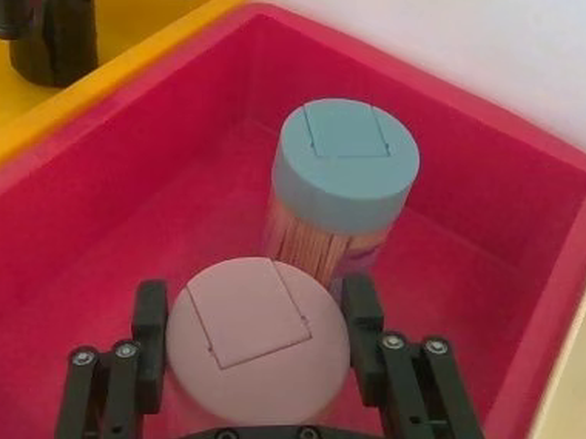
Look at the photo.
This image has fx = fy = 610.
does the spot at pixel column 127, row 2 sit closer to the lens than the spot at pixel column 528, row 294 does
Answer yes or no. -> no
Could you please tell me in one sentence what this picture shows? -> A black gripper is positioned around a container with a pale pink lid, with another container with a blue-grey lid behind it in a red bin.
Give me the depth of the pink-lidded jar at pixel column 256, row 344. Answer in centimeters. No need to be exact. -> Somewhere near 15 cm.
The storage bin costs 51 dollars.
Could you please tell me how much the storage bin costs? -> 51 dollars
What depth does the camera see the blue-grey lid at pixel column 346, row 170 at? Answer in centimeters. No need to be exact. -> That's 20 cm.
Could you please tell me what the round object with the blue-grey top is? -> A container of thin wooden sticks
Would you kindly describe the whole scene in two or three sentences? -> Two round-lidded containers, one pale pink on top and one blue-grey, are in a red bin. Black gripper fingers sit on either side of the pink-topped one. A yellow bin with a dark object in it is at the top left, and a pale surface is visible at the top right.
